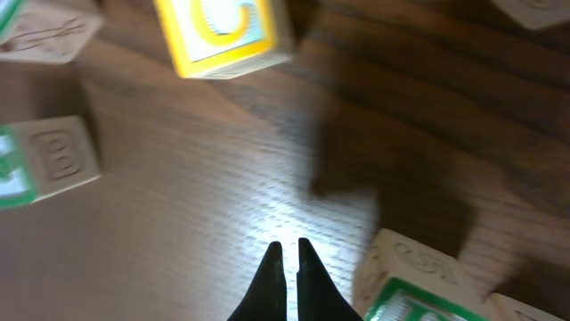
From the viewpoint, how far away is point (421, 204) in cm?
10.5

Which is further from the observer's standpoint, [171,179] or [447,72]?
[171,179]

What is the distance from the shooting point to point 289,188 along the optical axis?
11.6cm

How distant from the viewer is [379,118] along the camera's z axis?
10.2 centimetres

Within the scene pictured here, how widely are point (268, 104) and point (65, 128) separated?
9.0 cm

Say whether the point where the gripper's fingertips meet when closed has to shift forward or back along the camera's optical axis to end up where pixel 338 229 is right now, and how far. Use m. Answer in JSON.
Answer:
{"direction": "forward", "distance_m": 0.021}

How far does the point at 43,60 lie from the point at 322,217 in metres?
0.129

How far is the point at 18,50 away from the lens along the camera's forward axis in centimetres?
10.3

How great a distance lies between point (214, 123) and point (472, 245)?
0.354 feet

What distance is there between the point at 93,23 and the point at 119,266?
0.377 feet

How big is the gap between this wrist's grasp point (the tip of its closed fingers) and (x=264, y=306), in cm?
3.7

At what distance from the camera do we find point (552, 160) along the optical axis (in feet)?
0.304

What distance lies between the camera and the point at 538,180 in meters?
0.095

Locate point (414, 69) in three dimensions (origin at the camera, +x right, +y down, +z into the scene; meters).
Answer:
(0.044, -0.030, 0.096)

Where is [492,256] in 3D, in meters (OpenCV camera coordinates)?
(0.076, 0.035, 0.104)

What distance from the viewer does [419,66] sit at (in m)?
0.095

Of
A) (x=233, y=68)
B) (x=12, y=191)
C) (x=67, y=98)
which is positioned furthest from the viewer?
(x=67, y=98)

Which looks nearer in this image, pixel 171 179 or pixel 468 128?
pixel 468 128

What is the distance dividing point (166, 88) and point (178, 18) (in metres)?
0.045

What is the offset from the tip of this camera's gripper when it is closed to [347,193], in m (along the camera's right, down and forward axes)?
(0.025, -0.022, 0.016)

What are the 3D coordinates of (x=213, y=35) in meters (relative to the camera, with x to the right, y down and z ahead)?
(-0.019, -0.033, 0.078)

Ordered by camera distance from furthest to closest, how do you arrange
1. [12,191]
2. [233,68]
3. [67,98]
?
1. [67,98]
2. [12,191]
3. [233,68]

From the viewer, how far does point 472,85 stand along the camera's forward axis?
93 millimetres

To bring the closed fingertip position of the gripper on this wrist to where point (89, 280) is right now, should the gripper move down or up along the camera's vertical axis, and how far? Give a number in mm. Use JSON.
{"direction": "down", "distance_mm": 31}

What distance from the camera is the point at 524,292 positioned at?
4.10 inches

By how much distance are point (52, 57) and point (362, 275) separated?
151 millimetres
